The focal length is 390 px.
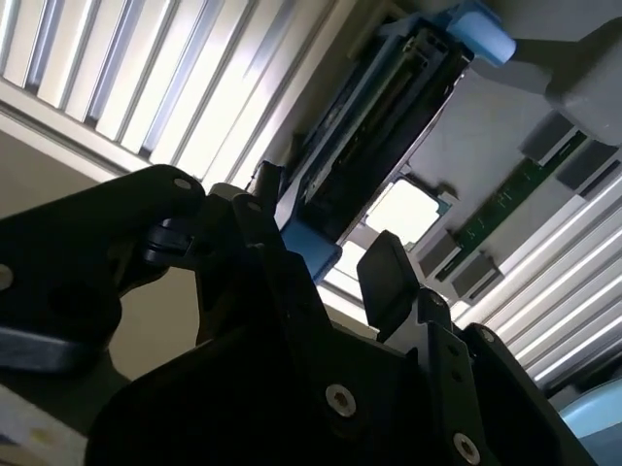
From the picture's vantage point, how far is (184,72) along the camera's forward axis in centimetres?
24.9

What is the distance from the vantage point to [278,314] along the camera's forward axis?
0.253 ft

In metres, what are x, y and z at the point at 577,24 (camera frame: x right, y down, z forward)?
(0.158, -0.121, 0.224)

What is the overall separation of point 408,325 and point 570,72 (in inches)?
3.65

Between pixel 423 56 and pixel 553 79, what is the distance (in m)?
0.053

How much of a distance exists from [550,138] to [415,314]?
195mm

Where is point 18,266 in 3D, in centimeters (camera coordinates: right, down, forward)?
(-4.9, 0.6, 6.4)

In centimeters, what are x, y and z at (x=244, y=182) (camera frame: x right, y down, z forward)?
(-4.8, -3.6, 28.6)

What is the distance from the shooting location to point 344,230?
0.413ft

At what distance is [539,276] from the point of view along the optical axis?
1.043ft

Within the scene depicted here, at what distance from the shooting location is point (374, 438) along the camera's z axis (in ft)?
0.219

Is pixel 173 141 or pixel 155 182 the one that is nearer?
pixel 155 182

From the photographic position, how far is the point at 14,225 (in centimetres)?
7.0

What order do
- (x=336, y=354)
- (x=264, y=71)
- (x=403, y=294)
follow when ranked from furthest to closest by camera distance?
(x=264, y=71) > (x=403, y=294) > (x=336, y=354)

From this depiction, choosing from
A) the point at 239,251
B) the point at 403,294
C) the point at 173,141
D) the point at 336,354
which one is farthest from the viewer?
the point at 173,141

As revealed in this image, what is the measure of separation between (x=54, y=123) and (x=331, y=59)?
7.82 inches

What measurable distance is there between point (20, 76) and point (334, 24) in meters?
0.210

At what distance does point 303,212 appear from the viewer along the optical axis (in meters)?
0.125

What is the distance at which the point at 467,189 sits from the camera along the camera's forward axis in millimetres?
274

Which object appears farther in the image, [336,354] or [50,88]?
[50,88]

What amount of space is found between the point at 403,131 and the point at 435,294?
52 millimetres

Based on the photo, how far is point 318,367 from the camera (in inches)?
2.73

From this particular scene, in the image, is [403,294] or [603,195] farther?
[603,195]
